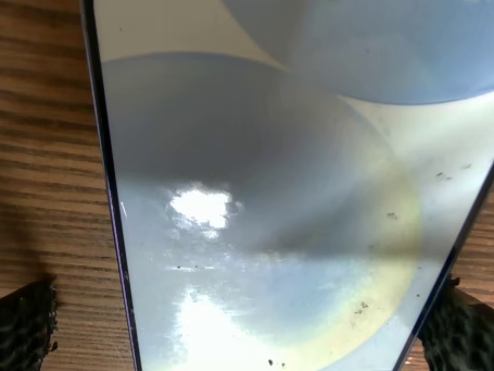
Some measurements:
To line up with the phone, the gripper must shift right.
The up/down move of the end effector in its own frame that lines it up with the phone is 5.6 centimeters up.
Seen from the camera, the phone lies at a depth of 6.6 centimeters.
